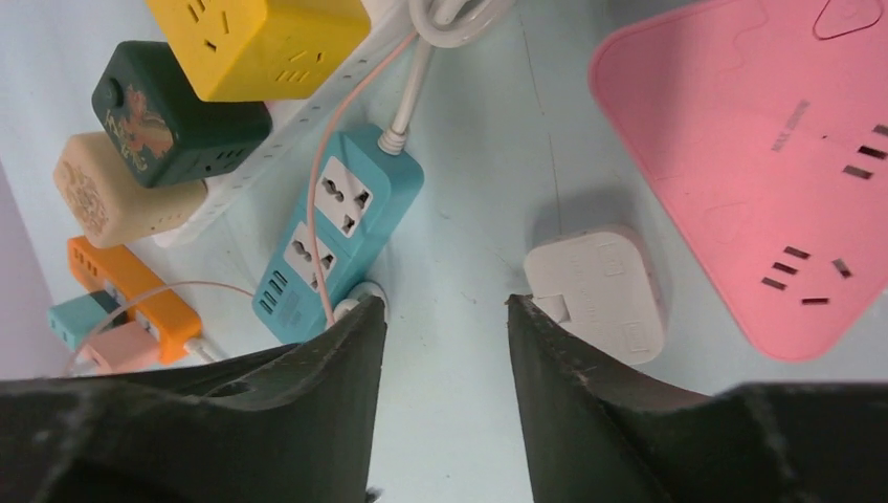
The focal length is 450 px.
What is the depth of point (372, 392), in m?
0.125
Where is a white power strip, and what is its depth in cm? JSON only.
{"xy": [294, 112], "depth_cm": 24.6}
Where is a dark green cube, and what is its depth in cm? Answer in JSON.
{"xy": [186, 138], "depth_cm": 21.2}
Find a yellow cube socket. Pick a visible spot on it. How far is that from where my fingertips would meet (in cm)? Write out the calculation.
Where the fingertips would meet: at (446, 305), depth ~ 14.9 cm
Yellow cube socket: at (260, 49), depth ~ 17.5 cm
Ahead = object depth - fingertip depth = 17.5 - 14.9 = 2.6 cm
Right of the fingertips ~ -7.3 cm
Down from the fingertips ~ -9.7 cm
Distance = sqrt(ahead**2 + right**2 + down**2) = sqrt(2.6**2 + (-7.3)**2 + (-9.7)**2) = 12.4 cm
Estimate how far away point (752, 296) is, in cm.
15.9
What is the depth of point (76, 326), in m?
0.387
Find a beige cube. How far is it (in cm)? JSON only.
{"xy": [125, 212], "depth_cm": 25.8}
